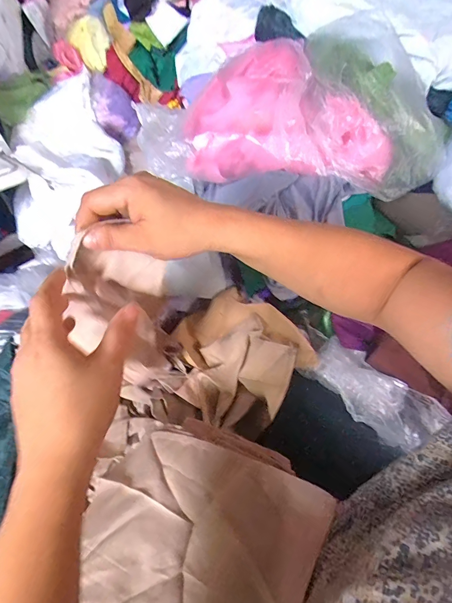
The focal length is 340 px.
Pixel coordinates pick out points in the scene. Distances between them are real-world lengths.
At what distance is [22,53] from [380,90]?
1347 mm

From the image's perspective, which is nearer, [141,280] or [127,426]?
[141,280]

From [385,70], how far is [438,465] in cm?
54.3

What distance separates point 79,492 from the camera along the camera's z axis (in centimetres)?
20.5

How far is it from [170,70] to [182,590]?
1.195 m

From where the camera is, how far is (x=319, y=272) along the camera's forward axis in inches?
13.50

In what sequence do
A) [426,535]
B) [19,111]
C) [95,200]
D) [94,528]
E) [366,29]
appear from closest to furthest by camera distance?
[426,535] < [95,200] < [94,528] < [366,29] < [19,111]

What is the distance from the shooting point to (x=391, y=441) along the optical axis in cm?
50.9

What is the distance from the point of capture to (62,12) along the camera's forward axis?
1125mm

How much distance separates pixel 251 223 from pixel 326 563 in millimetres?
321

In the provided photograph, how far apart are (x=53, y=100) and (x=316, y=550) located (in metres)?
1.262

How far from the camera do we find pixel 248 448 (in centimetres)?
42.8

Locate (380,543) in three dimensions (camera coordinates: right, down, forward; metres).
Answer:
(0.115, 0.180, 0.250)

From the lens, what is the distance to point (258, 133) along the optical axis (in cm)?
56.0

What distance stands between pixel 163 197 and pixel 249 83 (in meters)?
0.444

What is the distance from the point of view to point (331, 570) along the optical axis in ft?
0.965

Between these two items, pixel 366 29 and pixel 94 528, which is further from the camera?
pixel 366 29

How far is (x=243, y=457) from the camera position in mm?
408

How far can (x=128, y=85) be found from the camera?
3.596 feet

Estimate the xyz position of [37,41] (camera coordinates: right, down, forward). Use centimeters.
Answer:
(-69.0, -95.0, 122.8)

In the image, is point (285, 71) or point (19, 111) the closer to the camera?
point (285, 71)

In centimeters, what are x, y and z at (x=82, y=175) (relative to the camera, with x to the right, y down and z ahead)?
(-32.5, -28.6, 76.1)

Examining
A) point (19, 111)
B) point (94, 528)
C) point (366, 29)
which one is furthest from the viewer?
point (19, 111)
